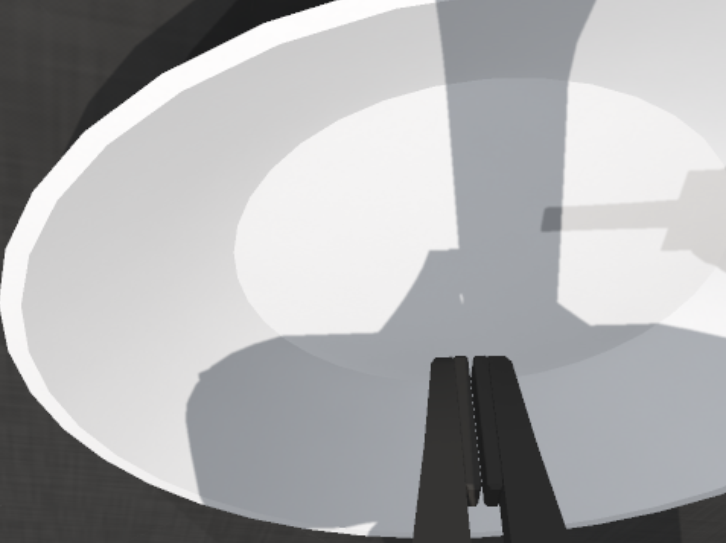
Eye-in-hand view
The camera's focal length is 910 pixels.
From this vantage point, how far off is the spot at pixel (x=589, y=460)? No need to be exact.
8 in
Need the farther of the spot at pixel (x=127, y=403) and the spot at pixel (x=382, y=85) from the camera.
the spot at pixel (x=127, y=403)
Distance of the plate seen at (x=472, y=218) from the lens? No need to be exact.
6 in
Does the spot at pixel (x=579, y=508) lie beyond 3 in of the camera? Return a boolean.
true
